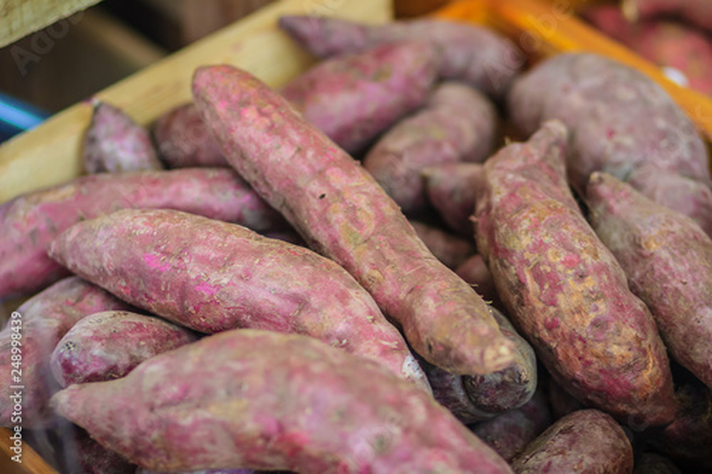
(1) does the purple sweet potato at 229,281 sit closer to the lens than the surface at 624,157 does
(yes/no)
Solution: Yes.
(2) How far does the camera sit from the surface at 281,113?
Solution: 48 cm.
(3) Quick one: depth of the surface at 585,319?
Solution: 43 cm.
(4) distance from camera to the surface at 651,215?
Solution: 48 cm.
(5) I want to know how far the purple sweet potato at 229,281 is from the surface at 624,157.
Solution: 25 cm.
